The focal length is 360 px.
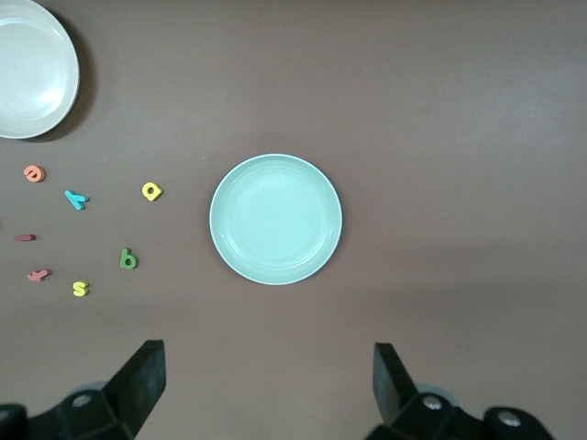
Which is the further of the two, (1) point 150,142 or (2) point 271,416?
(2) point 271,416

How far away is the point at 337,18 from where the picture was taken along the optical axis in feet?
1.695

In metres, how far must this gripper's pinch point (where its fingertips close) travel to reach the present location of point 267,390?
0.493

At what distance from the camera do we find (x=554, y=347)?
57.8 centimetres

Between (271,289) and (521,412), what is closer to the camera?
(521,412)

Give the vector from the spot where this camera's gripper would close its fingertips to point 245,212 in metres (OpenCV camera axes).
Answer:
(-0.068, -0.074, 0.388)

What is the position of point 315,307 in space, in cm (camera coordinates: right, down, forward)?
(3.1, 14.0, 57.7)

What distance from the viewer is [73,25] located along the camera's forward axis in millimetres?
525

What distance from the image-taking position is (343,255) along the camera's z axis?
1.851ft

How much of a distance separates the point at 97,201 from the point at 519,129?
66.3 cm

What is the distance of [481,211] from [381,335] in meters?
0.255

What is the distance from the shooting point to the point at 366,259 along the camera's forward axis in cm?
56.5

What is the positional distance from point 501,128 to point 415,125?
13.0 centimetres

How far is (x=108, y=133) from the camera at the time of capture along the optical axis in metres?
0.545

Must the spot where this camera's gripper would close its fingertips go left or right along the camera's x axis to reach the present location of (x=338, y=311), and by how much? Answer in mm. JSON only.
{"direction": "right", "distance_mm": 81}

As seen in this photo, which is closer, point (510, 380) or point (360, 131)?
point (360, 131)

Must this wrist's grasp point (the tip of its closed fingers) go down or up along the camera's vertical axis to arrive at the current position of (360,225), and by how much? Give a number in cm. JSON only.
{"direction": "up", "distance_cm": 5.3}

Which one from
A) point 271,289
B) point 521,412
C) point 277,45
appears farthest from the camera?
point 271,289

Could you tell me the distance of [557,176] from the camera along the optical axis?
541mm

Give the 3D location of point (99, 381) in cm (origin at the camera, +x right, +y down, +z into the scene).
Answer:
(-33.8, 27.6, 60.4)

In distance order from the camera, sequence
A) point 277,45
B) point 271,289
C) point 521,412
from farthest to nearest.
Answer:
point 271,289 → point 277,45 → point 521,412

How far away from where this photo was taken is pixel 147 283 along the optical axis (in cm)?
57.8

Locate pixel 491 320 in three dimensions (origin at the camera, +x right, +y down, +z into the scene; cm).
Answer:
(31.8, 16.1, 57.4)

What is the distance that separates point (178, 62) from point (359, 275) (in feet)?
1.410

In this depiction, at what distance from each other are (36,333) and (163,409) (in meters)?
0.251

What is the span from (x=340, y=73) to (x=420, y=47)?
0.403ft

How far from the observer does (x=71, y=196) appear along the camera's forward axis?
552mm
